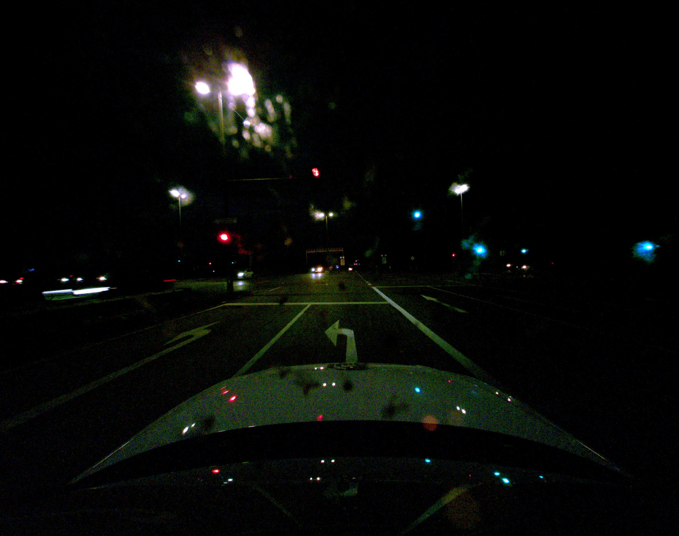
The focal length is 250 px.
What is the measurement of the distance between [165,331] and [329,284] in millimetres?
15499

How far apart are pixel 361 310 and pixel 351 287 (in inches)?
373

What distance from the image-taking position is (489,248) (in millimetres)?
56463

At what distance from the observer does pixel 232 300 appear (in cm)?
1215

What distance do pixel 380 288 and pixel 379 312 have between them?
826 centimetres

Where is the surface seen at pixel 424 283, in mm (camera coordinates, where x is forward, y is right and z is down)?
(20818, 6565, 1344)

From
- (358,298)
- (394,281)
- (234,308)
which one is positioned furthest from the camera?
(394,281)

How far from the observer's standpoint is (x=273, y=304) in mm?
10438

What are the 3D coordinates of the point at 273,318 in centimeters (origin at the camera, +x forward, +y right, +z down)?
(762, -211, 154)

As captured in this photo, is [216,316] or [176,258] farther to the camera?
[176,258]

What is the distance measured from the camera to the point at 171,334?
6.06 m

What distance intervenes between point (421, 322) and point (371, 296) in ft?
20.1

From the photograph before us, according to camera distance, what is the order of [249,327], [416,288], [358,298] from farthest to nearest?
[416,288], [358,298], [249,327]

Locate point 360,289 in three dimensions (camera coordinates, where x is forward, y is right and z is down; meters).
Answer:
(16.35, 1.02, 1.47)

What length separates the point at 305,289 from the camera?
56.5 ft

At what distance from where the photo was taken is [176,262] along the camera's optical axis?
3320cm

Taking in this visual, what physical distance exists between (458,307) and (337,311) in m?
4.25

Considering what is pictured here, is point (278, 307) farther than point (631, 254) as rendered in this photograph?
No

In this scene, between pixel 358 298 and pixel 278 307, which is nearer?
pixel 278 307

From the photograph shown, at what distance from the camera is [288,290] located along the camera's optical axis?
1660 centimetres

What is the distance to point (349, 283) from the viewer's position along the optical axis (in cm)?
2224

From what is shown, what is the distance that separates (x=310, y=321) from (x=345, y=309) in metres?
2.03

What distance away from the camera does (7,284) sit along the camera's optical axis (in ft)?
79.6
